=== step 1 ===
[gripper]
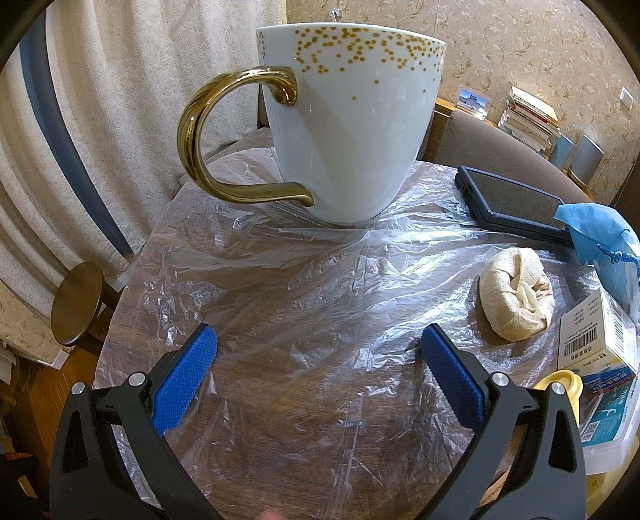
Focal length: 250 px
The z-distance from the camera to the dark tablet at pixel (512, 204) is 0.15 metres.
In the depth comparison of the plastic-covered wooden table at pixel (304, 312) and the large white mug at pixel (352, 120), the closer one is the large white mug.
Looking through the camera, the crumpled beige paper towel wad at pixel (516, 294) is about 0.10 metres away.
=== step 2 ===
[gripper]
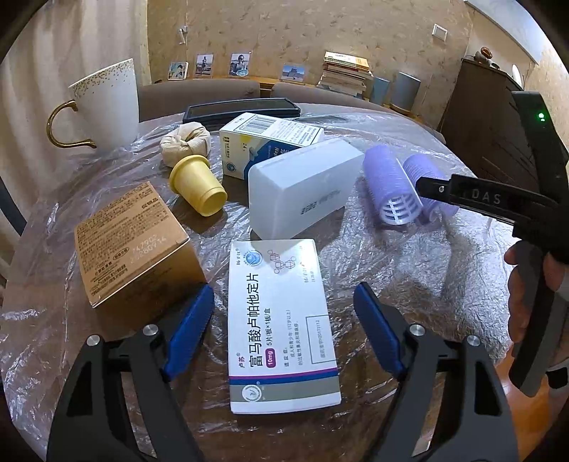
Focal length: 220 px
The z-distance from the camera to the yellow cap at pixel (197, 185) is 0.14 metres.
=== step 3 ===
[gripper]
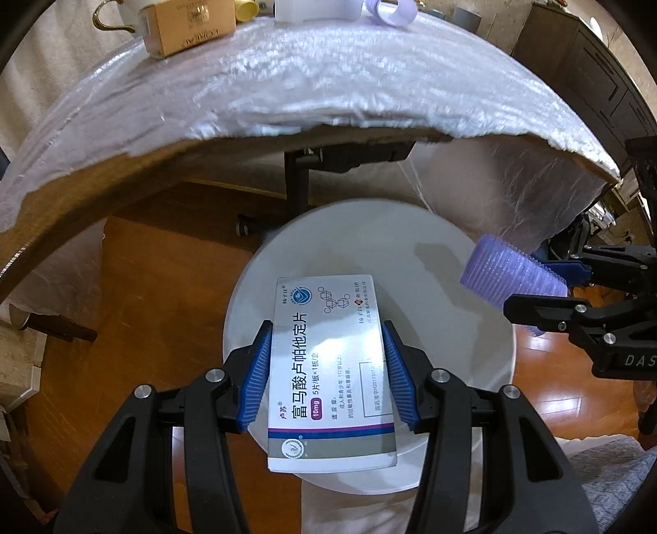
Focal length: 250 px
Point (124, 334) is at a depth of 0.78 metres.
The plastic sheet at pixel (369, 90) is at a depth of 0.07 metres.
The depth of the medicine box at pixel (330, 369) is 0.10 metres.
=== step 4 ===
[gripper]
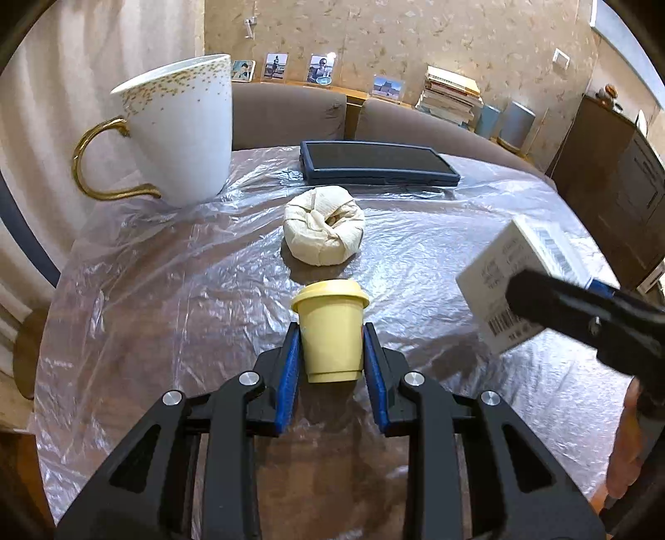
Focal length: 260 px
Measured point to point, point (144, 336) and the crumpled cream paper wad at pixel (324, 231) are 0.13 metres apart.
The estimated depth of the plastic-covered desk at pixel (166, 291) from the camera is 0.14 metres.
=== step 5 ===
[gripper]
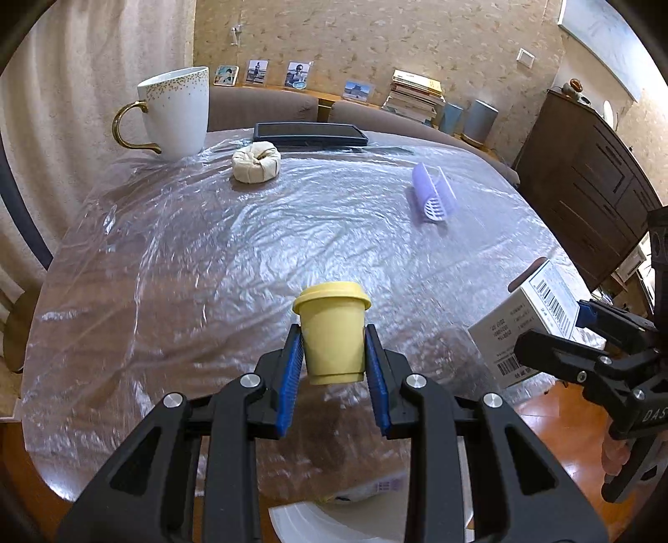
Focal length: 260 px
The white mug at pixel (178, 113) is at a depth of 0.20 metres.
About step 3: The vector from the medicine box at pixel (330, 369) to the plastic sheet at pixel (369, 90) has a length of 0.11 metres.
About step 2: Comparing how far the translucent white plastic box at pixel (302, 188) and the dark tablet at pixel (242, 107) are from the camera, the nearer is the translucent white plastic box.
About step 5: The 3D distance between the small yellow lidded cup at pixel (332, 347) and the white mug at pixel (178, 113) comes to 0.28 metres.
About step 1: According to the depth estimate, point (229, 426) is 0.08 metres from the camera.
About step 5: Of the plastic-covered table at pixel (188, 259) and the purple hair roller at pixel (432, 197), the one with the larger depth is the purple hair roller.
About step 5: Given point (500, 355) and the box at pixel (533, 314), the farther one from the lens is point (500, 355).
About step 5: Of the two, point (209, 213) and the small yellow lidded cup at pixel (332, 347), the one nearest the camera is the small yellow lidded cup at pixel (332, 347).
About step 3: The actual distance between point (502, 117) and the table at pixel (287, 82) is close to 0.10 metres.
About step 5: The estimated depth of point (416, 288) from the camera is 0.20 metres.
